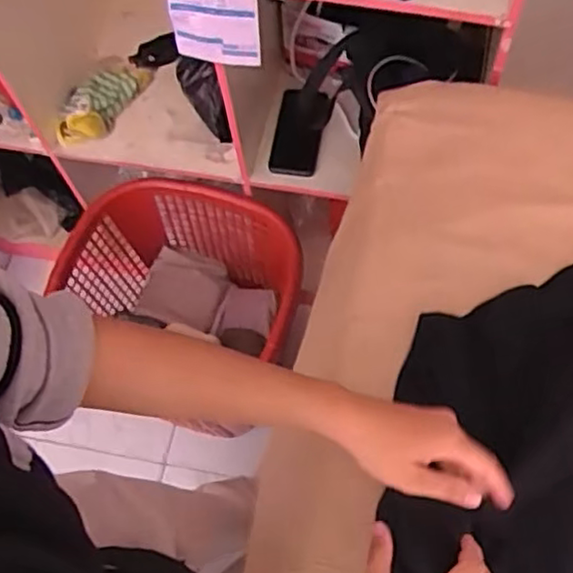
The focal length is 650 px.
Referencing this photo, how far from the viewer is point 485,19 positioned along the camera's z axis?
726 mm

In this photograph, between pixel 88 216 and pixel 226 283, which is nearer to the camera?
pixel 88 216

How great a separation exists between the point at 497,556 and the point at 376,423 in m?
0.177

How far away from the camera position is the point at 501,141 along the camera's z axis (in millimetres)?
697

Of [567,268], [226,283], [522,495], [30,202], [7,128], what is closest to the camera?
[522,495]

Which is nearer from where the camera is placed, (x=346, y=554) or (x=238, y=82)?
(x=346, y=554)

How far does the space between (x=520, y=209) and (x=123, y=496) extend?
0.497 m

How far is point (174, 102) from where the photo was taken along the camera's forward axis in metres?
1.188

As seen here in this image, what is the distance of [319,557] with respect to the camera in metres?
0.558

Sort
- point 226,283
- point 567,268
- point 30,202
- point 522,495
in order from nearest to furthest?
point 522,495, point 567,268, point 226,283, point 30,202

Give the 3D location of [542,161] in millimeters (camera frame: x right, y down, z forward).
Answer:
(263, -127, 682)

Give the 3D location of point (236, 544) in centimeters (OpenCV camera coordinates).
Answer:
(-6.7, 34.4, 84.6)

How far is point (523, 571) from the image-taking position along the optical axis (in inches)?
20.25

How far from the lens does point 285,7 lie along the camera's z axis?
108.9 centimetres

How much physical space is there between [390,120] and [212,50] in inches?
9.55

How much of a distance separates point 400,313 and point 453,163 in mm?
168

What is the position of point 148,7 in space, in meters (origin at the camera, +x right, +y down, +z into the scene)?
(-0.269, -0.542, 1.357)

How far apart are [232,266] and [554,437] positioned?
3.261 ft

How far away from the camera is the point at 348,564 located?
0.548m

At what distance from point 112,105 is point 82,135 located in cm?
7.9

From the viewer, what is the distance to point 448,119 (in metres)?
0.734

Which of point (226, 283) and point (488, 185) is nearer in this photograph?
point (488, 185)

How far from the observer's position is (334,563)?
0.551m
